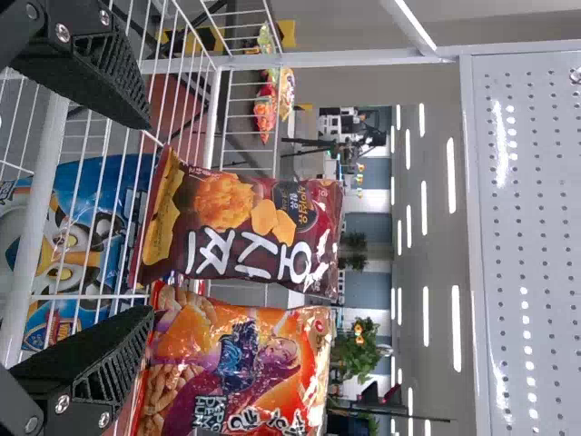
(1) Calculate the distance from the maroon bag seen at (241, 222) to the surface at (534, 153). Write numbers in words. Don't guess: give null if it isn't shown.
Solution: Thirty-five centimetres
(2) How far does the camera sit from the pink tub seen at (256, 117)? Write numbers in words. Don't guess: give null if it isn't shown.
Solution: null
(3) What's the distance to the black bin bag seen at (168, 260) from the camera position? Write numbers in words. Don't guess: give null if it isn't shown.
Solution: null
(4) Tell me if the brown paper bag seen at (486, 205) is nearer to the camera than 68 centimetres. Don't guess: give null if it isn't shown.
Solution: null
